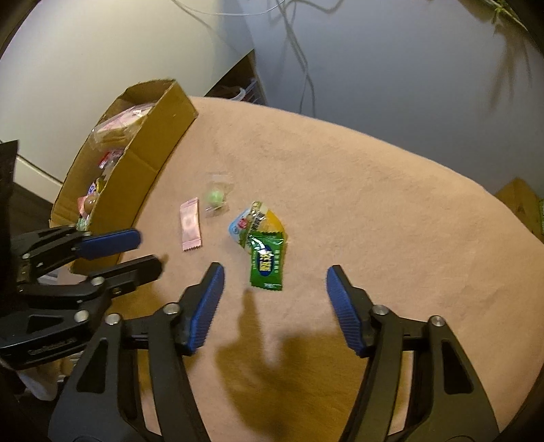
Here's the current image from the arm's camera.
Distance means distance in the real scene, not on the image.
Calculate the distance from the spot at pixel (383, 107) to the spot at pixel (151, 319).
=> approximately 65.8cm
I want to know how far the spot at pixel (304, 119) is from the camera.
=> approximately 19.3cm
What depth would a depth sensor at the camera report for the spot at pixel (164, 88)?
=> approximately 20.9cm
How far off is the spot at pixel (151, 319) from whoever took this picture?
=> approximately 6.5cm
